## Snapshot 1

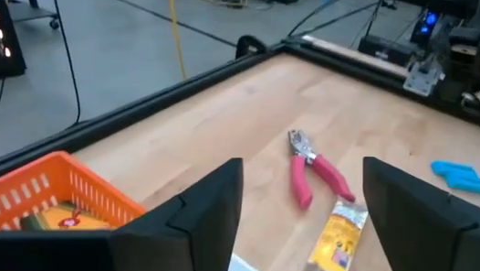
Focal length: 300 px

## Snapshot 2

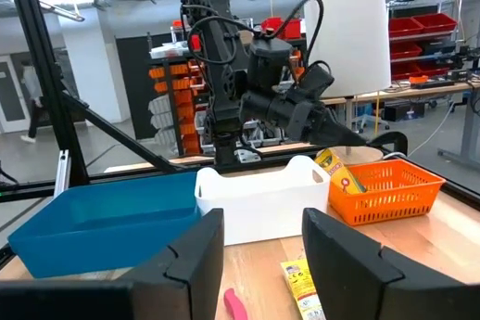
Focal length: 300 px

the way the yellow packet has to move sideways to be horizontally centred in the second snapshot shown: left.
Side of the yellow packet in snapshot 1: right.
